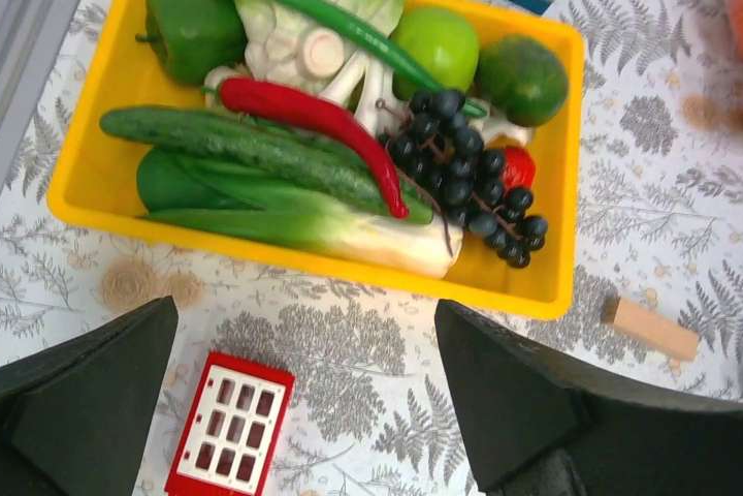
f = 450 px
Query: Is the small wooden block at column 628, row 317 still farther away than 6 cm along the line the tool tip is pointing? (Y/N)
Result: Y
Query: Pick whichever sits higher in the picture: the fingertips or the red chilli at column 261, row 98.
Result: The red chilli at column 261, row 98 is higher in the picture.
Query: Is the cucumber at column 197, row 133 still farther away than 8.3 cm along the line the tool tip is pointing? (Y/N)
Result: Y
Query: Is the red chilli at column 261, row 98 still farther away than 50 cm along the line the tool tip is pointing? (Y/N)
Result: N
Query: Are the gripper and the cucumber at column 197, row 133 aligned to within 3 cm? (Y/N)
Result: N
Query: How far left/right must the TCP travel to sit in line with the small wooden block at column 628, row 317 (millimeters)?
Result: 269 mm to the right or so.
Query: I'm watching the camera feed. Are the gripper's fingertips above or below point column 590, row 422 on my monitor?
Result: In the camera image, the gripper's fingertips are above point column 590, row 422.
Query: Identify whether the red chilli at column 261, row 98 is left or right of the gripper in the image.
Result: It's left for the red chilli at column 261, row 98.
